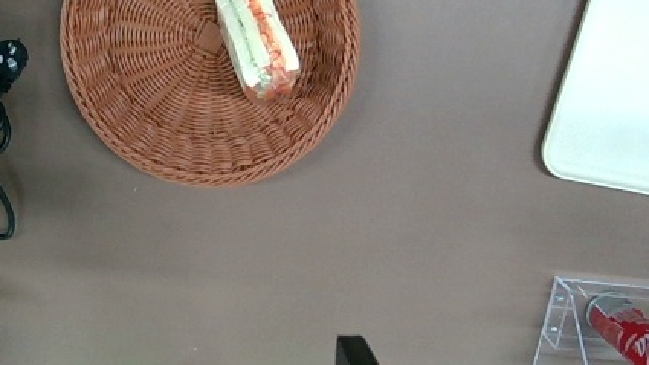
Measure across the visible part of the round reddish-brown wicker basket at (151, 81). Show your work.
Real size ~ 28.9 cm
Edges: (60, 36), (359, 36)
Size in pixels = 359 - 60 = 299 px
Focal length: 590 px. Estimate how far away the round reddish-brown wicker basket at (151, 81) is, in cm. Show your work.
Distance from the camera = focal length * real size / size in pixels = 590 * 28.9 / 299 = 57.0 cm
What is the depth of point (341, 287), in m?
0.689
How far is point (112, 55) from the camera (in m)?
0.614
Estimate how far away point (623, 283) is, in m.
0.685
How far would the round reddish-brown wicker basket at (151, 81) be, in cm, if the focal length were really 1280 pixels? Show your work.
Distance from the camera = focal length * real size / size in pixels = 1280 * 28.9 / 299 = 123.7 cm
